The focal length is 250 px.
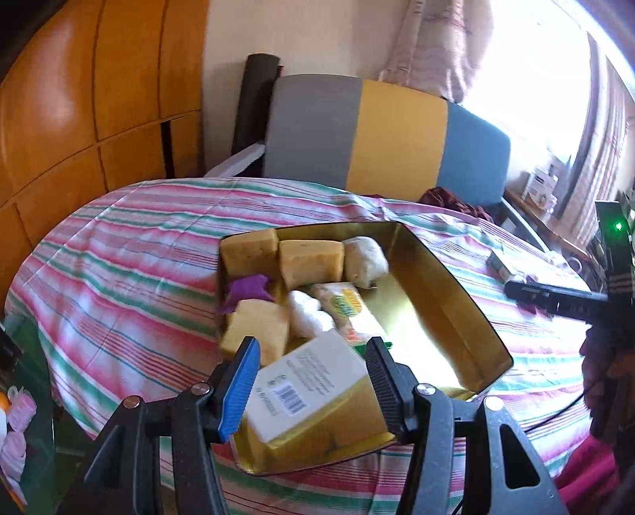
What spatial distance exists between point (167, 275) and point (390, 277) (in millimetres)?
326

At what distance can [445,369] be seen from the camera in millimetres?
230

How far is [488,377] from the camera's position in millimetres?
208

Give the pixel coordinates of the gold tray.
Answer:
(457, 285)

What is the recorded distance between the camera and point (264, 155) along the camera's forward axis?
1.002m

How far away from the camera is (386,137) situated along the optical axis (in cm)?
89.2

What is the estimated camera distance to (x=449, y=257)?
409 mm

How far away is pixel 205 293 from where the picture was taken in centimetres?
29.0

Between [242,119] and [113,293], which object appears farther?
[242,119]

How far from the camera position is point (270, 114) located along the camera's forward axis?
0.927m

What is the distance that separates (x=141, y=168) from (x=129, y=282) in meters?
0.834

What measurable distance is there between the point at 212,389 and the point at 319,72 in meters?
1.344

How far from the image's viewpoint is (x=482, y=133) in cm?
80.9

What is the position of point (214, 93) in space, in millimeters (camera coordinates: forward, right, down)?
(1077, -578, -956)

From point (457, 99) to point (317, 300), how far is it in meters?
1.191

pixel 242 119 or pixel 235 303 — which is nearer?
pixel 235 303

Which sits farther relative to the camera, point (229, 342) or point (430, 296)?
point (430, 296)

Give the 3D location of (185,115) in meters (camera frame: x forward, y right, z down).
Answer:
(0.990, -0.684, -0.767)
